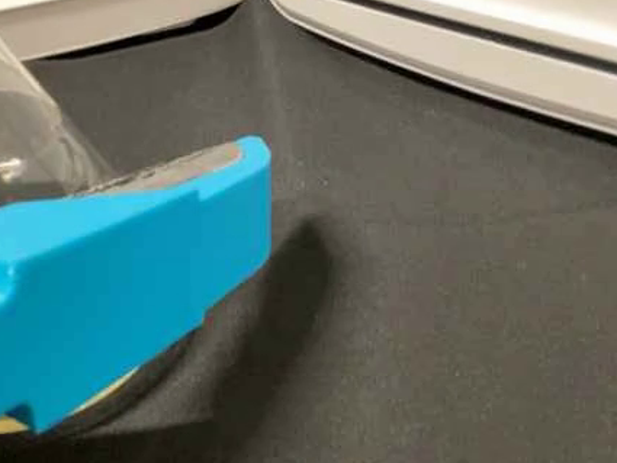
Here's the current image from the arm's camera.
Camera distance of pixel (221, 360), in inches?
7.0 in, roughly.
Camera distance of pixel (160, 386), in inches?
6.8 in, roughly.
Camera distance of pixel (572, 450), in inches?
5.9 in, roughly.
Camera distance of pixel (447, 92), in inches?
10.6 in, roughly.
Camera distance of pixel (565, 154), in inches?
9.1 in, roughly.
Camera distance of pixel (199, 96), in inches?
11.2 in, roughly.
